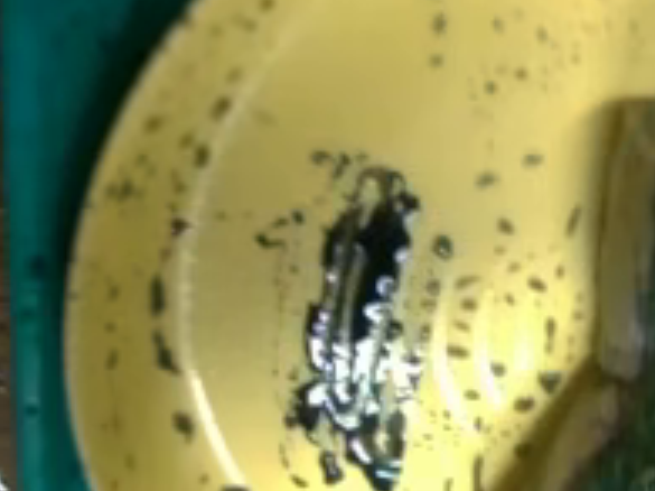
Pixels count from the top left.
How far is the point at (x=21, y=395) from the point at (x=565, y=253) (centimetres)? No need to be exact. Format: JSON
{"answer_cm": 9}
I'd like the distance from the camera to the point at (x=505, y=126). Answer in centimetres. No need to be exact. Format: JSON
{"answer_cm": 16}
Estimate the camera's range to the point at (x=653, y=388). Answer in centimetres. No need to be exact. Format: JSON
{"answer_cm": 16}
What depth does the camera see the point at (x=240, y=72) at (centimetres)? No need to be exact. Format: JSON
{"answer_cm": 15}
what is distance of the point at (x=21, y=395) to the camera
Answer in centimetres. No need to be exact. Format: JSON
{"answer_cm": 17}
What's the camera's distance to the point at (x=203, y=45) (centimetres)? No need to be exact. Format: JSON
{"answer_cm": 14}
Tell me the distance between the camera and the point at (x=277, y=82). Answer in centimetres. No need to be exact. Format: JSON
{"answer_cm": 16}
